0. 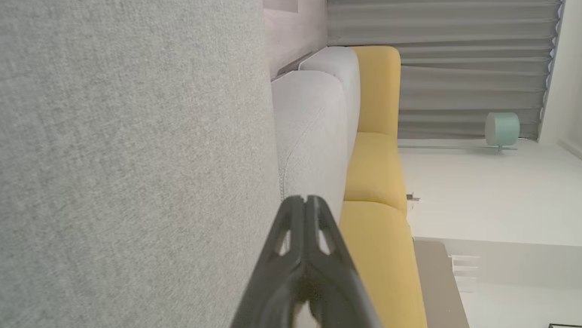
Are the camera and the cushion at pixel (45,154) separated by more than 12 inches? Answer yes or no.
No.

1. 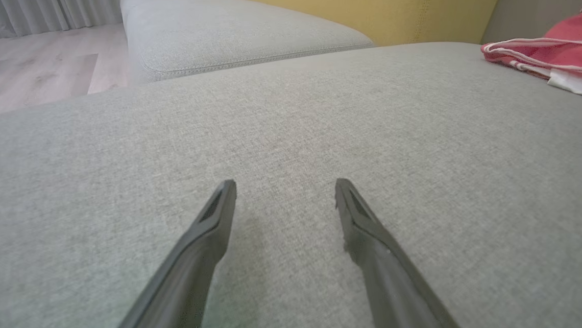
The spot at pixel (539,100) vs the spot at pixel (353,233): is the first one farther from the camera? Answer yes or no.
Yes.

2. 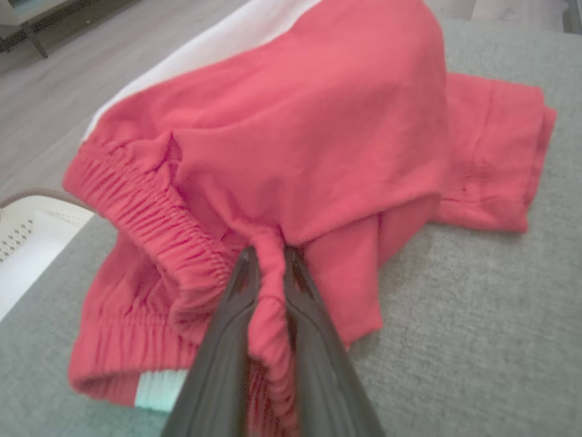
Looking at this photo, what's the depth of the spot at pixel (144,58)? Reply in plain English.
About 41.2 inches from the camera.

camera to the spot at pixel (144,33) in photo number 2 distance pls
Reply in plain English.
It's roughly 47.0 inches from the lens.

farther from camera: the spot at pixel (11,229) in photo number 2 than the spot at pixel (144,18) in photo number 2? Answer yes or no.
No.

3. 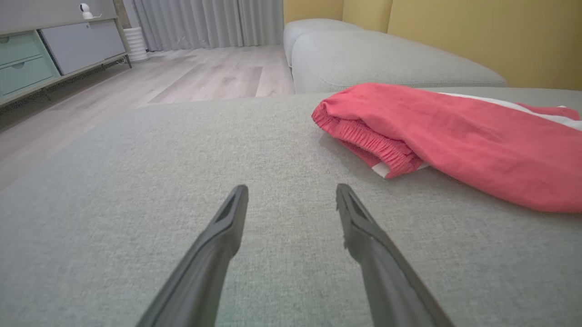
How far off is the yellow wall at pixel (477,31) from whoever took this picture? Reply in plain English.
Estimated at 28.8 inches.

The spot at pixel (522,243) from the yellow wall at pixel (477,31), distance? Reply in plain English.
Approximately 36.9 inches.

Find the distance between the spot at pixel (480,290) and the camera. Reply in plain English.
About 5.0 inches from the camera.

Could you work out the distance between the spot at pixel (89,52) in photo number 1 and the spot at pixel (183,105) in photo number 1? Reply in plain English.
I'd say 88.3 inches.

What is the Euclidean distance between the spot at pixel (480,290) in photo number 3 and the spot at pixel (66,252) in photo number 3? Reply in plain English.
Close to 10.9 inches.

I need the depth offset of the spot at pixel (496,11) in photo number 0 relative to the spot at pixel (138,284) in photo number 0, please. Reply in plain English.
120.1 inches more distance.

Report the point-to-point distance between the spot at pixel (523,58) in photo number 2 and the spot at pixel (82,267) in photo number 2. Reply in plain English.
I get 9.6 inches.

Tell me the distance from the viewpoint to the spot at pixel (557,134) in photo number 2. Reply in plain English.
4.9 inches or so.

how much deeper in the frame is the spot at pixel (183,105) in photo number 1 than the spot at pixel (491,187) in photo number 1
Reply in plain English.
Around 2.5 inches deeper.

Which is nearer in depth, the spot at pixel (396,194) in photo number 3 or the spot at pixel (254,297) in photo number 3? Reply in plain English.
It looks like the spot at pixel (254,297) in photo number 3 is nearer.

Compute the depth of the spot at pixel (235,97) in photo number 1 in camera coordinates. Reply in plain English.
7.9 inches.

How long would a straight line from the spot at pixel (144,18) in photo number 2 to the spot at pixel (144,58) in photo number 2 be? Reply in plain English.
Somewhere around 17.6 inches.

